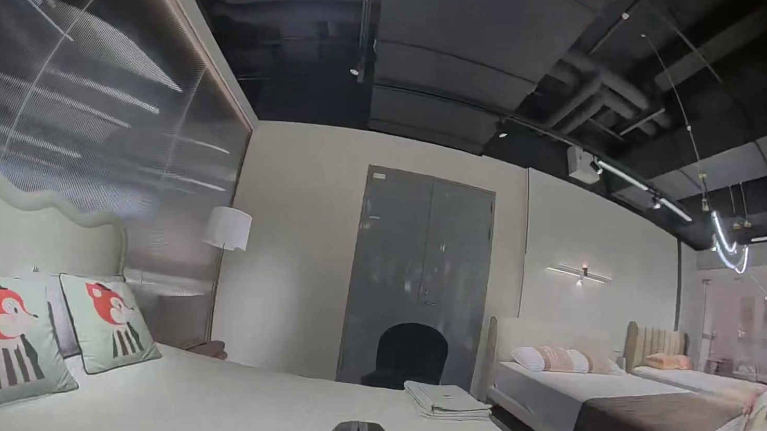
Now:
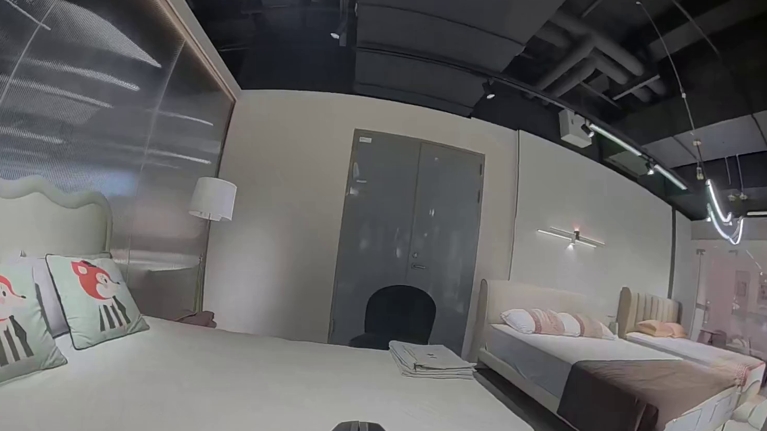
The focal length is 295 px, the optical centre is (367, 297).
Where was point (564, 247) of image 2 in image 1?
[572, 284]
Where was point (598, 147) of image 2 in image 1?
[605, 183]
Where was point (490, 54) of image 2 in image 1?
[502, 92]
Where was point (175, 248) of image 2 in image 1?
[187, 274]
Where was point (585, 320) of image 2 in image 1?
[593, 356]
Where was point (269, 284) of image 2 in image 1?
[279, 316]
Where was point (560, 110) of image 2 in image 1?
[568, 147]
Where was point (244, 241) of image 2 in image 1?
[256, 272]
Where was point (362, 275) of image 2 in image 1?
[373, 311]
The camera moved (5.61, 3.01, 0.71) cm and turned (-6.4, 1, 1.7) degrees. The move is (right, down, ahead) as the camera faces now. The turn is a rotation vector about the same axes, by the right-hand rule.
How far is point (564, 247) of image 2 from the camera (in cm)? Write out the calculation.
In image 1: (572, 284)
Lens distortion: too large to triangulate
Depth by eye ≈ 303.0 cm
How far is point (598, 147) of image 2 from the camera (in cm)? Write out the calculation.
In image 1: (605, 183)
Lens distortion: too large to triangulate
Depth by eye ≈ 301.6 cm
